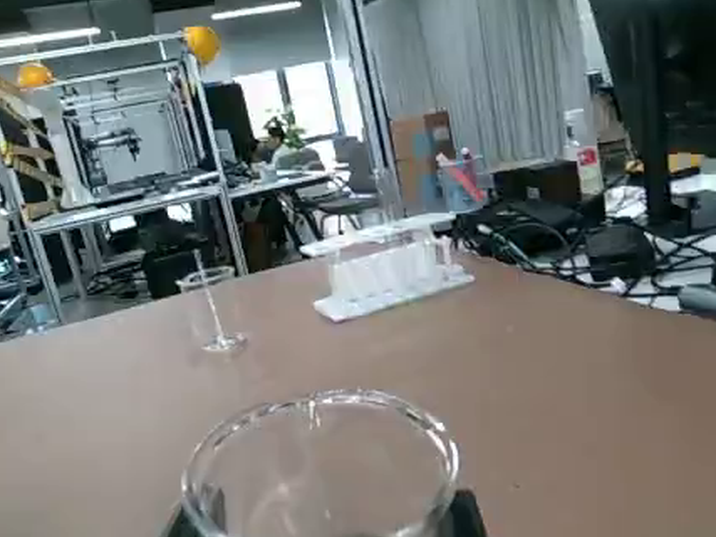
In this picture, how far from the camera is pixel (x=659, y=12) in mm? Roughly is fine. Digits only. 1015
Less than 840 mm between the lens and pixel (x=574, y=529)? Return a boolean. true
In the actual world, pixel (x=659, y=12) is how far from pixel (x=607, y=450) in mm? Roughly is fine. Digits only. 835
farther from camera: pixel (x=607, y=450) or pixel (x=197, y=460)? pixel (x=607, y=450)
What depth does the camera see pixel (x=570, y=445) at in mm? Roughly is fine. Digits only. 461
Which one's further back, pixel (x=364, y=244) or pixel (x=589, y=502)? pixel (x=364, y=244)
How long would a straight line from pixel (x=570, y=445) to pixel (x=589, y=502) be in mm? Roughly is fine. Digits only. 71
